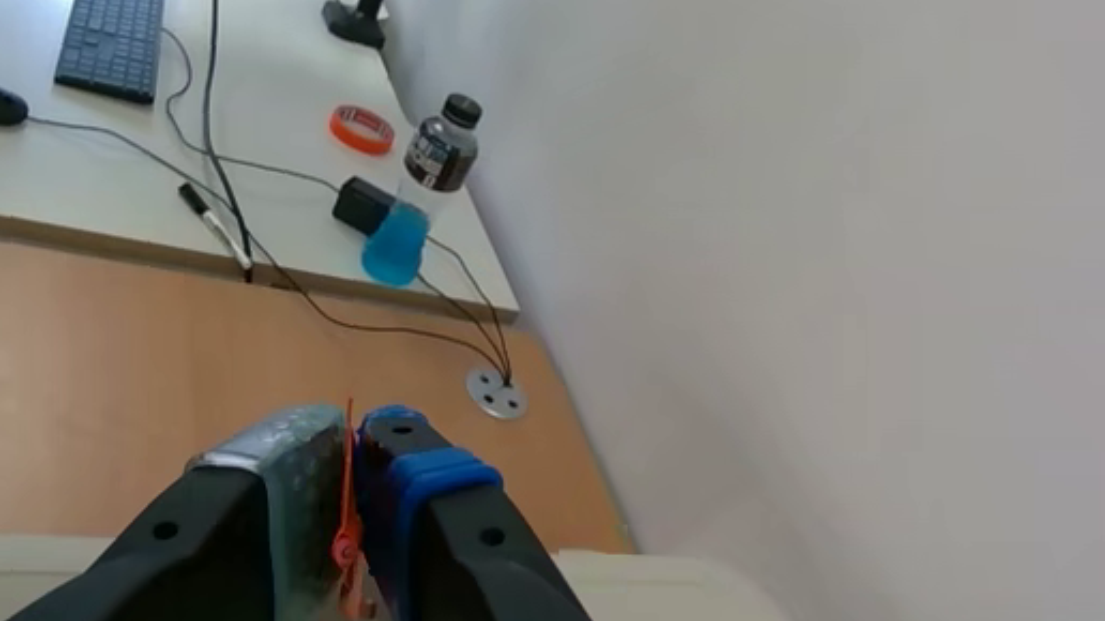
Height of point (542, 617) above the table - 49.8 centimeters
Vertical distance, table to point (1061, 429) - 36.7 centimeters
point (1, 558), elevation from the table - 21.9 centimeters
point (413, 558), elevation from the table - 47.5 centimeters
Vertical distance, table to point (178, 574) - 48.0 centimeters
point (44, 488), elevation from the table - 0.0 centimeters
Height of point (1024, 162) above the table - 46.0 centimeters
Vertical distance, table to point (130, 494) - 0.0 centimeters
